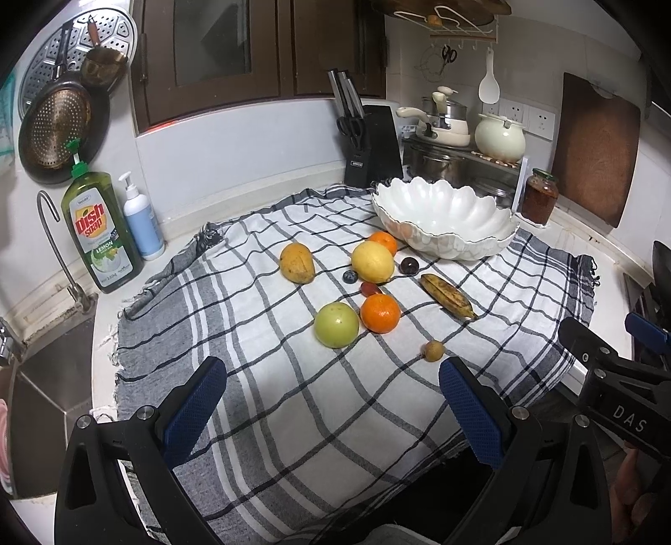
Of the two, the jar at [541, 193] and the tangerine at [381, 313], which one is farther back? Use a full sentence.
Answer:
In this photo, of the jar at [541, 193] and the tangerine at [381, 313], the more distant one is the jar.
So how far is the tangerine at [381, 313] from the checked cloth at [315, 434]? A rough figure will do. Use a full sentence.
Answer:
Measured point to point, the tangerine at [381, 313] and the checked cloth at [315, 434] are 14 cm apart.
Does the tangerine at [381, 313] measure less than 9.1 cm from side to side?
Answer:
Yes.
